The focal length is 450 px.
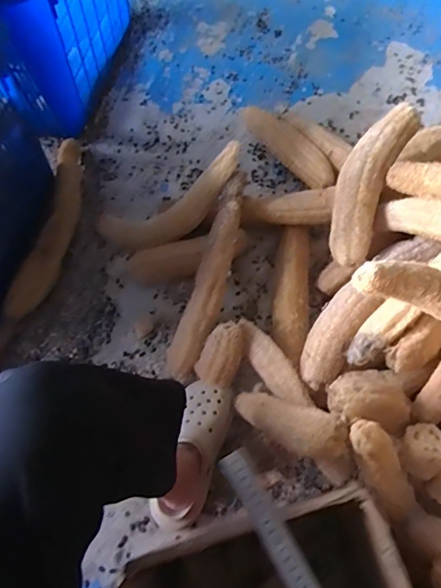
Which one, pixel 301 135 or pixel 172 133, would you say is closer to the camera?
pixel 301 135

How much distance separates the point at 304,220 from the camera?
916 mm

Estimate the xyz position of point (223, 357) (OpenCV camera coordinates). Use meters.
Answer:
(0.005, 0.111, 0.780)

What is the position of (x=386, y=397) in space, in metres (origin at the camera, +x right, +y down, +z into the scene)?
(0.232, 0.144, 0.628)

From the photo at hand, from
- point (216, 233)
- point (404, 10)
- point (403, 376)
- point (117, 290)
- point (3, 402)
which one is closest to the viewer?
point (3, 402)

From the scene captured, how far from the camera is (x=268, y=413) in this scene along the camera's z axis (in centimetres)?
70.1

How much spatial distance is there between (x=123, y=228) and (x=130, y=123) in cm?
32.0

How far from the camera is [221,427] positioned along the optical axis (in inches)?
30.80

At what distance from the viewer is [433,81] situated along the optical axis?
3.811ft

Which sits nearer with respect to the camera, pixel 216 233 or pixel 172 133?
pixel 216 233

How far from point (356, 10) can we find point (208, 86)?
0.51 metres

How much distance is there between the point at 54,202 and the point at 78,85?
11.25 inches

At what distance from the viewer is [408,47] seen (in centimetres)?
121.7

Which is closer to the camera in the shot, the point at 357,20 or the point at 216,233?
the point at 216,233

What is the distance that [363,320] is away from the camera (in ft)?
2.54

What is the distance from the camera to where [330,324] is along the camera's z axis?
0.78 meters

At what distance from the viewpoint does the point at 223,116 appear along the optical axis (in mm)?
1153

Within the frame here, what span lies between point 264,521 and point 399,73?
45.60 inches

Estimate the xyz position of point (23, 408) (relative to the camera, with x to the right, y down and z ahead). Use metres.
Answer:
(-0.182, 0.105, 0.413)

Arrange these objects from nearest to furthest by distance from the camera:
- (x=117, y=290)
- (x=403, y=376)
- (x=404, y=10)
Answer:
(x=403, y=376), (x=117, y=290), (x=404, y=10)

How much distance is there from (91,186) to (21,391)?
742 mm

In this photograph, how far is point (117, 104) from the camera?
1.17m

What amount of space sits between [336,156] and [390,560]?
76.6cm
